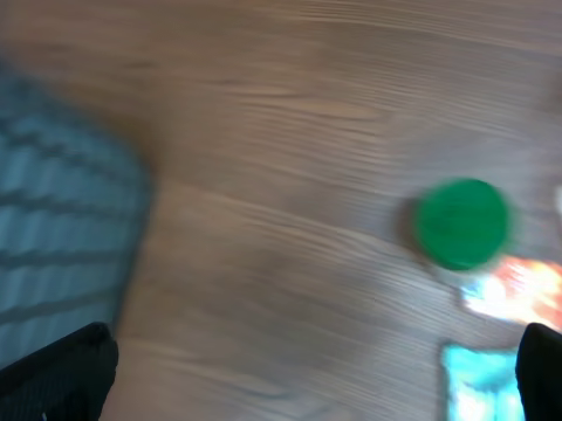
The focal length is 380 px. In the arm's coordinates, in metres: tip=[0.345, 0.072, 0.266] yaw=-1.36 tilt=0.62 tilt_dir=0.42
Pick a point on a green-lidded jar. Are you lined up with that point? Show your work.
Green-lidded jar: at (461, 214)
Spot straight below the gripper: (341, 287)
Gap right in the picture ≈ 0.089 m
Gap up in the picture ≈ 0.057 m
Picture right, in the arm's axes = (cos(yaw), sin(yaw)) = (cos(-1.36), sin(-1.36)) = (0.209, -0.978)
Picture up, in the arm's axes = (-sin(yaw), cos(yaw)) = (0.978, 0.209)
Move = gap right × picture right + gap up × picture up = 0.089 × (0.209, -0.978) + 0.057 × (0.978, 0.209) = (0.074, -0.075) m
New position = tip + move = (0.345, 0.072) + (0.074, -0.075) = (0.419, -0.003) m
Length of the move = √(0.074² + (-0.075)²) = 0.105 m
Lined up (within 0.02 m)? 0.105 ≥ 0.02, so no
